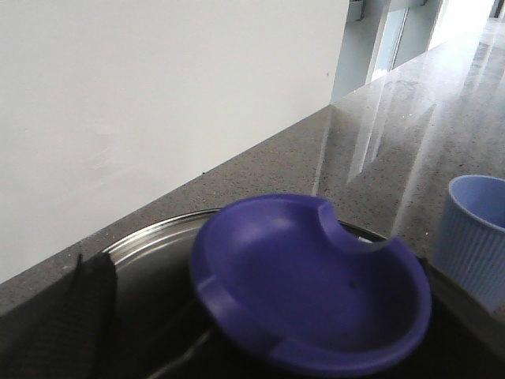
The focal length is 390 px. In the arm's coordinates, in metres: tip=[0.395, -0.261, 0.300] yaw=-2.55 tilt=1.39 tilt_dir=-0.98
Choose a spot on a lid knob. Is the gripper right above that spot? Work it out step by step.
Lid knob: at (312, 284)
Where the gripper would land: (251, 284)
Offset right in the picture ≈ 0.016 m
Offset up in the picture ≈ -0.007 m
Picture right, in the arm's axes = (cos(yaw), sin(yaw)) = (cos(-2.55), sin(-2.55)) = (-0.830, -0.558)
Picture up, in the arm's axes = (-sin(yaw), cos(yaw)) = (0.558, -0.830)
Move = offset right × picture right + offset up × picture up = 0.016 × (-0.830, -0.558) + (-0.007) × (0.558, -0.830) = (-0.017, -0.003) m
Target = tip + move = (0.395, -0.261) + (-0.017, -0.003) = (0.378, -0.264) m
Length of the move = √((-0.017)² + (-0.003)²) = 0.017 m
Lined up (within 0.02 m)? 0.017 < 0.02, so yes
